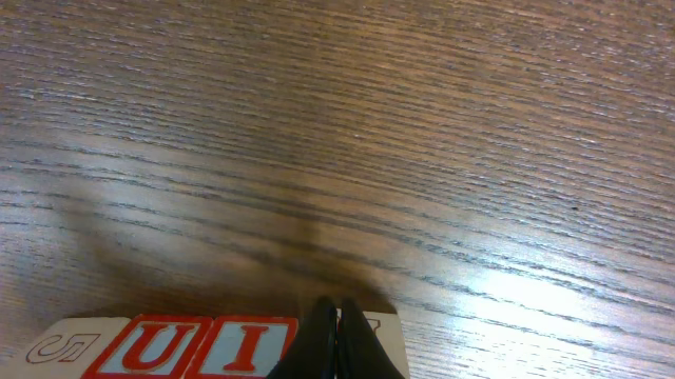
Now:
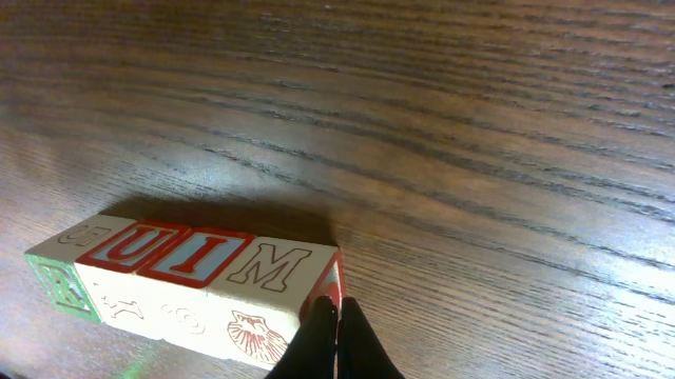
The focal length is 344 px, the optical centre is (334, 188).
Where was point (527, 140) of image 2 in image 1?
[494, 237]
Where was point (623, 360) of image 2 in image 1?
out of view
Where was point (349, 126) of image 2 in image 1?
[361, 225]
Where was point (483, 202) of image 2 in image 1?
[463, 283]
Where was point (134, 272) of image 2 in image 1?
out of view
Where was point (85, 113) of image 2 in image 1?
[44, 200]
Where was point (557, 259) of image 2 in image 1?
[512, 321]
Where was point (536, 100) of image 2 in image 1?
[501, 211]
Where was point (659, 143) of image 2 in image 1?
[570, 240]
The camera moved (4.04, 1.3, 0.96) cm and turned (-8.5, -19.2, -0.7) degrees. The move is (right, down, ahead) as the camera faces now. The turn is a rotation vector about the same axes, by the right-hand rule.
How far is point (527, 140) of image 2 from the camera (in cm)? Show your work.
Match in image 1: (494, 237)
Lens distortion: small
Without the rotation = (494, 237) rotated by (8.5, 19.2, 0.7) degrees = (664, 194)
Disparity in x = 664 - 527 = 137 px
Pixels from centre = 664 - 334 = 330 px
Depth = (focal length · move right - pixels from centre · move ahead) / disparity = (344 · 4.04 - 330 · 0.96) / 137 = (1389.76 - 316.8) / 137 = 1072.96 / 137 = 7.8 cm
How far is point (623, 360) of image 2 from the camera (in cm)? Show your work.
Match in image 1: out of view, so can't triangulate
Depth by eye ≈ 9.2 cm
